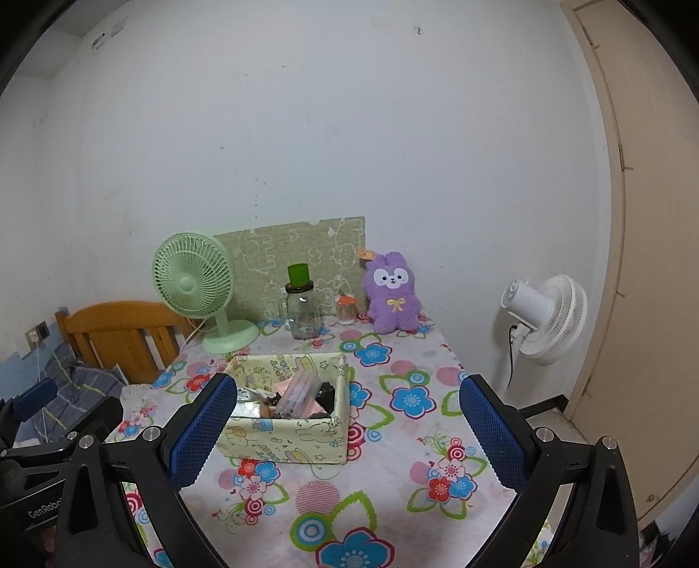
### Using column numbers that increase to the right, is the column of the white fan the smaller number compared with the purple plush toy?
no

### If someone accidentally deleted half the image and the white fan vanished, which half went, left or right?
right

